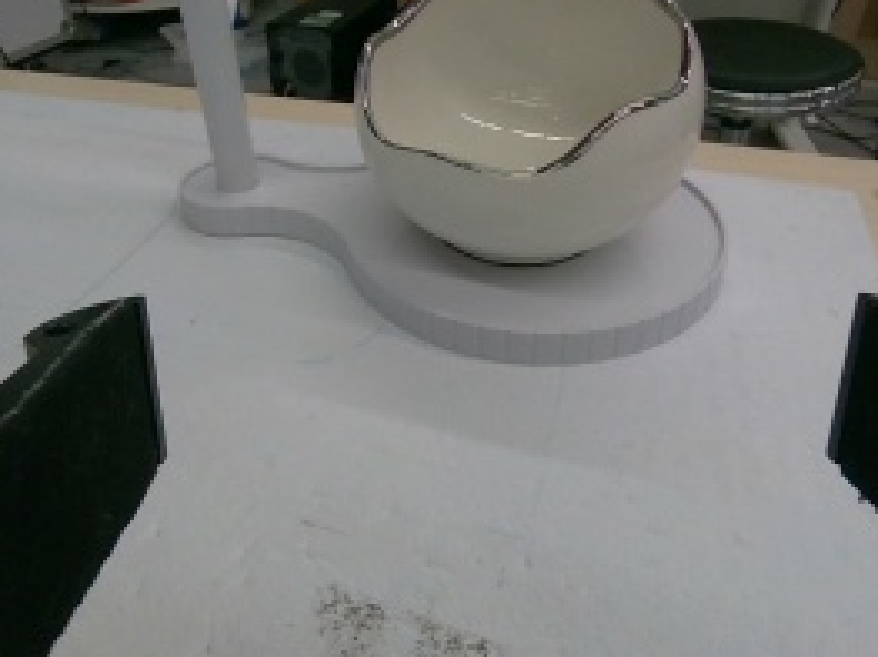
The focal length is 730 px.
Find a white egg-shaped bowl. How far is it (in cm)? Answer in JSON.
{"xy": [532, 91], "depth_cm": 33.0}
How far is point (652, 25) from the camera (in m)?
0.277
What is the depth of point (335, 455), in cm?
23.6
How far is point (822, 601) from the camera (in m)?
0.191
